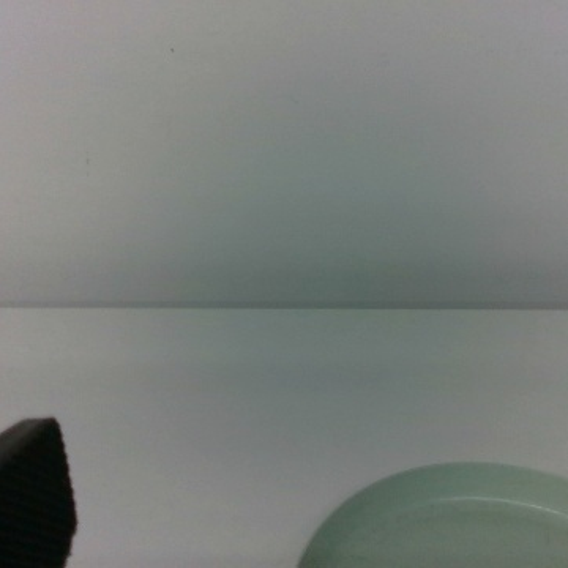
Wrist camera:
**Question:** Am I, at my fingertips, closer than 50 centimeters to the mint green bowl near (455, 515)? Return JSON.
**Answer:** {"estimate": true}

